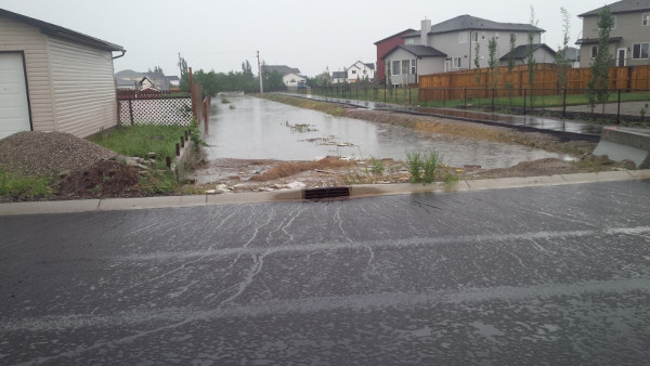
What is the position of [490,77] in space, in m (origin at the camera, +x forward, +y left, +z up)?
(36.78, -11.33, 7.24)

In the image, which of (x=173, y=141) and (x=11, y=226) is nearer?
(x=11, y=226)

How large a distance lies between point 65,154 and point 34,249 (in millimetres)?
4803

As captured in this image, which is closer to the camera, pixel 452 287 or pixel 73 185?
pixel 452 287

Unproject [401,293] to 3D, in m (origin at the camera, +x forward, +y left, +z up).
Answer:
(4.71, -0.67, -0.98)

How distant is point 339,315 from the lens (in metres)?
4.30

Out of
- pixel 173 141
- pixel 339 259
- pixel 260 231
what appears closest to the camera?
pixel 339 259

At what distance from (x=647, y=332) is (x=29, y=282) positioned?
213 inches

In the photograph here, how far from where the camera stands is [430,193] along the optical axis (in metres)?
9.05

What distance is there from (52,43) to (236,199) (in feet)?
33.9

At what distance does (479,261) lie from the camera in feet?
18.1

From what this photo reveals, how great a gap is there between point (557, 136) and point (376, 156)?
19.5 feet

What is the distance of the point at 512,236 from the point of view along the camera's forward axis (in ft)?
20.9

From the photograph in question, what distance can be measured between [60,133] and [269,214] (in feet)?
20.8

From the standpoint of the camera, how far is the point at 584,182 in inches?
375

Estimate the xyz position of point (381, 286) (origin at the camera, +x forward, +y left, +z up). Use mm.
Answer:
(4902, -520, -946)

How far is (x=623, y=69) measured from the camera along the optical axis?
113ft

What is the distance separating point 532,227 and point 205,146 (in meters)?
14.7

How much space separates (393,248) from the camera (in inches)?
237

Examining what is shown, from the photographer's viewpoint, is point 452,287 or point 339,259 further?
point 339,259

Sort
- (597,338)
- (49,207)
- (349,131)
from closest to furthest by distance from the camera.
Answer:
(597,338), (49,207), (349,131)

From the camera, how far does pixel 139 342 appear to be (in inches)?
155

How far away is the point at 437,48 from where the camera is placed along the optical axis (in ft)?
209
